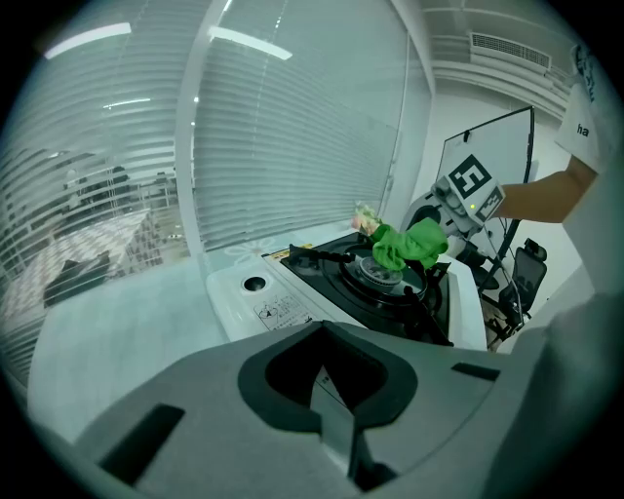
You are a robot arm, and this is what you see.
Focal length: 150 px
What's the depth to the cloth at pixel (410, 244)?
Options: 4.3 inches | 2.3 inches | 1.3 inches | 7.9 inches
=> 7.9 inches
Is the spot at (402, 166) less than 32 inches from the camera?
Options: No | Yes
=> No
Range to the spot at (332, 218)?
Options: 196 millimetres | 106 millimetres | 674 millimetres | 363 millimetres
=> 674 millimetres
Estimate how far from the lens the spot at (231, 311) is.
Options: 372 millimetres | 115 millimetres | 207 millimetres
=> 115 millimetres
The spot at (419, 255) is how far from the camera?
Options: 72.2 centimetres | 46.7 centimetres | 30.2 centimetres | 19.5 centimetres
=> 19.5 centimetres
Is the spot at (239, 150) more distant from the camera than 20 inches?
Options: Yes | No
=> No
